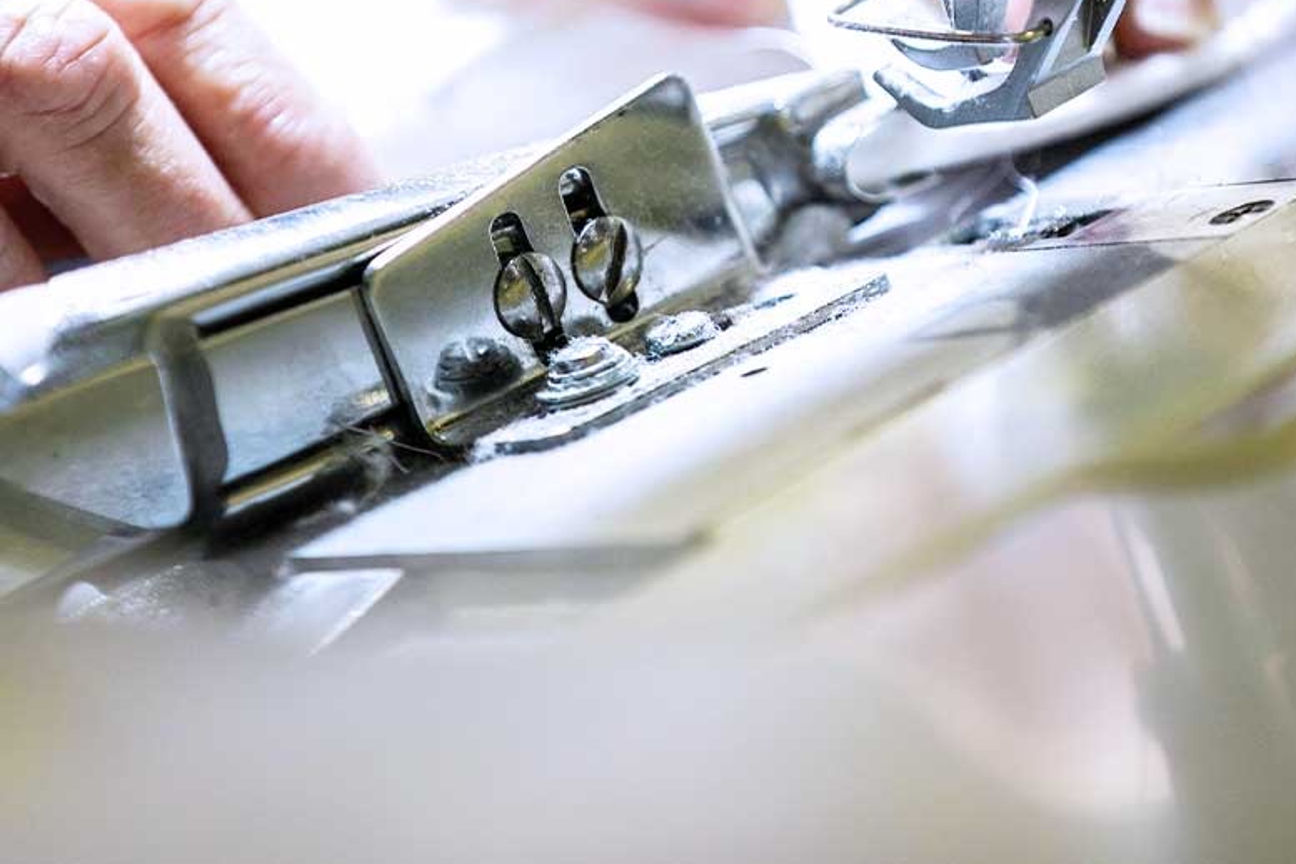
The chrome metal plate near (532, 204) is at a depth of 26.1 centimeters.
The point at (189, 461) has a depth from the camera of 24.3 centimeters.
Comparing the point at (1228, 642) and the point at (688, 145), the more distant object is the point at (688, 145).
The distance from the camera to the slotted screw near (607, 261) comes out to 26.7 centimeters.
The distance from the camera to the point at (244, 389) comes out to 24.6 centimeters.
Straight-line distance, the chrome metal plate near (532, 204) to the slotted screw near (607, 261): 1.1 centimeters.
